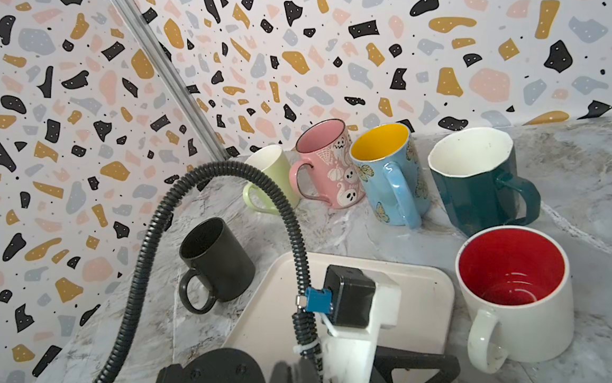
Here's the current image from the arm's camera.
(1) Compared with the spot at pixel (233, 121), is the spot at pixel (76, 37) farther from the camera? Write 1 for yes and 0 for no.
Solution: 0
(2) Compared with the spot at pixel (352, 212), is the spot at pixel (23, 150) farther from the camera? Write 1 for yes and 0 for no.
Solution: 1
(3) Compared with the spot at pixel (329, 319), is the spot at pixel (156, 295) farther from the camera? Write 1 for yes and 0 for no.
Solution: 1
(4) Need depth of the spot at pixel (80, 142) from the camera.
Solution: about 29.7 in
